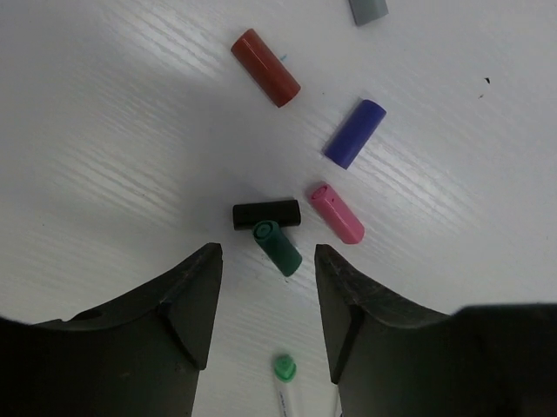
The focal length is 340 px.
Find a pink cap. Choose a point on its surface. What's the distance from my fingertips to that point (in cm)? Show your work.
Where the fingertips would meet: at (267, 250), depth ~ 14.9 cm
Pink cap: at (325, 200), depth ~ 15.5 cm
Forward = object depth - fingertip depth = 15.5 - 14.9 = 0.6 cm
Right of the fingertips ~ 2.6 cm
Down from the fingertips ~ -2.2 cm
Total distance = sqrt(forward**2 + right**2 + down**2) = sqrt(0.6**2 + 2.6**2 + (-2.2)**2) = 3.5 cm
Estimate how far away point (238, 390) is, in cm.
19.3
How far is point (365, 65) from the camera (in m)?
0.145
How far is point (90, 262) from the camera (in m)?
0.157
